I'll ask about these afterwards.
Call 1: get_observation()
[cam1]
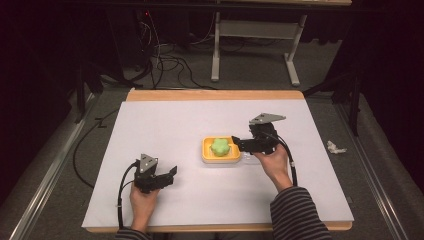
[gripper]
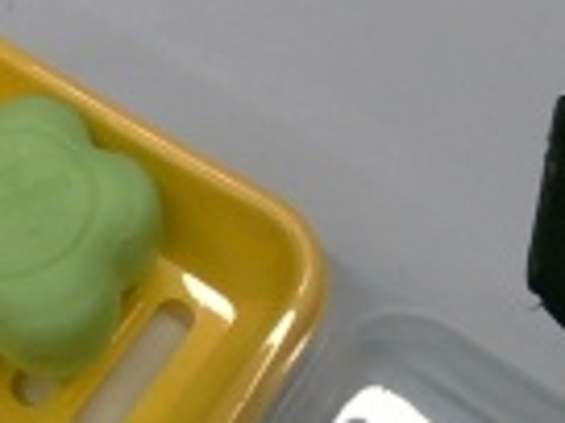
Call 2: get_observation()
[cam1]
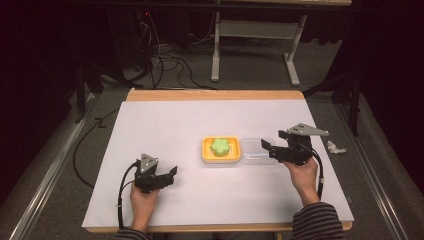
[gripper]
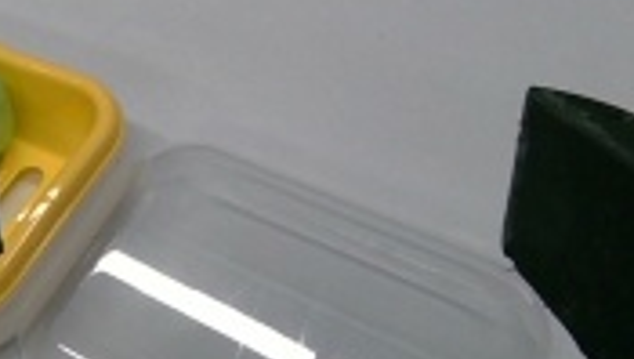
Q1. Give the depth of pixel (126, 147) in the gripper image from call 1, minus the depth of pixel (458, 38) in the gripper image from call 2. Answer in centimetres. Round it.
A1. -10 cm

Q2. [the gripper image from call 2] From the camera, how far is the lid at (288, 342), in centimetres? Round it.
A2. 24 cm

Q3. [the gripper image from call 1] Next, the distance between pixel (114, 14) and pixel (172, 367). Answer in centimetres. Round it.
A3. 12 cm

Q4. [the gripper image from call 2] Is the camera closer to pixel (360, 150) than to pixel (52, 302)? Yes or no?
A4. no

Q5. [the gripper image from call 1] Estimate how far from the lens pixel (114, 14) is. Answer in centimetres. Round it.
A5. 28 cm

